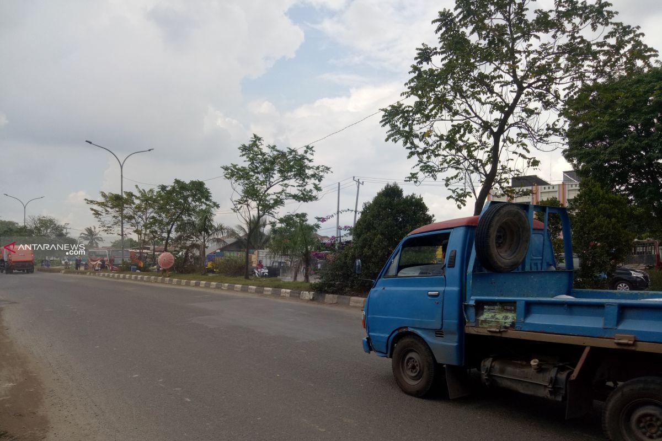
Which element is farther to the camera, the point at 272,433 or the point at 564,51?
the point at 564,51

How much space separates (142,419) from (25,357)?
3976 mm

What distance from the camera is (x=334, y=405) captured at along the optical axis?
4676mm

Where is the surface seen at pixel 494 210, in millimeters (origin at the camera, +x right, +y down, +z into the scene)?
(1538, -96, 4410)

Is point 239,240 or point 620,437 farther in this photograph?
point 239,240

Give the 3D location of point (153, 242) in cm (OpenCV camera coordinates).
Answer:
(-1131, 142, 2970)

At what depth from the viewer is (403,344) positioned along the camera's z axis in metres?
5.14

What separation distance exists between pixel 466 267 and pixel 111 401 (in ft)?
12.9

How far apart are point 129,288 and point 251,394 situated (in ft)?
50.4

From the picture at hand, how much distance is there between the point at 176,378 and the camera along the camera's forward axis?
5648 mm

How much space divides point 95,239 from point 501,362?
7558 centimetres

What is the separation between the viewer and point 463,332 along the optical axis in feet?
14.7

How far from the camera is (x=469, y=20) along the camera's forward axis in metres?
10.3

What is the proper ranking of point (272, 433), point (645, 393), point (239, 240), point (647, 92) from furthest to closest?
point (239, 240) → point (647, 92) → point (272, 433) → point (645, 393)

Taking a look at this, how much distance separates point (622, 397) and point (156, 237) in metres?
28.6

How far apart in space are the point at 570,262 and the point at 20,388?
6.52 m

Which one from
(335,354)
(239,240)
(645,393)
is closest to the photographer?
(645,393)

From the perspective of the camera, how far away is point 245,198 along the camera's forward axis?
19469 millimetres

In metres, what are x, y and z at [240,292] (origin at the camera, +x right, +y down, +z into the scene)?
(-3.37, 2.67, 17.36)

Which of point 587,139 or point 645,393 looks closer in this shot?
point 645,393

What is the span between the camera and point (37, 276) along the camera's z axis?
3028 centimetres

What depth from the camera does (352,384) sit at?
5418mm

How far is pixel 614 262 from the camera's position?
11.3 meters
